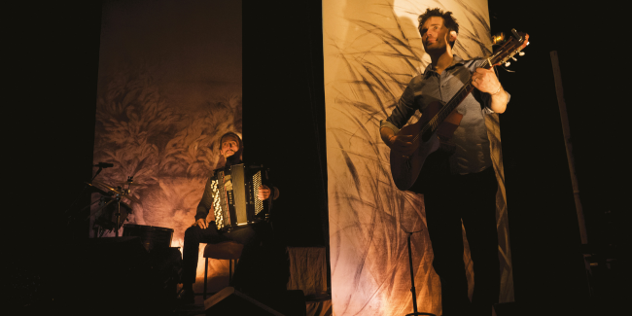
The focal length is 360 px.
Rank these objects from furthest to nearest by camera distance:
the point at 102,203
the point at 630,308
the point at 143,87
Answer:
the point at 143,87 → the point at 102,203 → the point at 630,308

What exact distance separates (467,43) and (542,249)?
4.95 ft

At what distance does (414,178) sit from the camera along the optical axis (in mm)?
2172

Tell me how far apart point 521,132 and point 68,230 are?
4168mm

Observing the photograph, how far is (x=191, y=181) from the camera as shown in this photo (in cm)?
456

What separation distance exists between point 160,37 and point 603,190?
501 cm

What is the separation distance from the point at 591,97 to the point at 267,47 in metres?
3.09

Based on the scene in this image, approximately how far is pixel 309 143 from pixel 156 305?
2.05 metres

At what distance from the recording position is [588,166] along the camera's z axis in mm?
2096

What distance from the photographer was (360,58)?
2869 millimetres

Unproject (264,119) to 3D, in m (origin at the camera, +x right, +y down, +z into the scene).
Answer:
(-0.58, -0.44, 4.08)

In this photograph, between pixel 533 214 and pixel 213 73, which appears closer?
pixel 533 214

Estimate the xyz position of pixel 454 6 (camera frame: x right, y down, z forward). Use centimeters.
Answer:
(106, -116, 275)

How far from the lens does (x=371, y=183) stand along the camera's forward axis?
8.98ft

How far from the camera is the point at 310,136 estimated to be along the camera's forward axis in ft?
12.4

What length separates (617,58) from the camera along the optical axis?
2037mm

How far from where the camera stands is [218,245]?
133 inches

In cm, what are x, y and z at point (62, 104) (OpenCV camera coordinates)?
(-294, -62, 419)

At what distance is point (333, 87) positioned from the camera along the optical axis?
2926 millimetres

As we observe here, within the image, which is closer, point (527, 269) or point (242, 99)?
point (527, 269)

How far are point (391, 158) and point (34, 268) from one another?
2.04 m

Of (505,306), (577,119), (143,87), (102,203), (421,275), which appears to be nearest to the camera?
(505,306)

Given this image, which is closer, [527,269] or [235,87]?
[527,269]
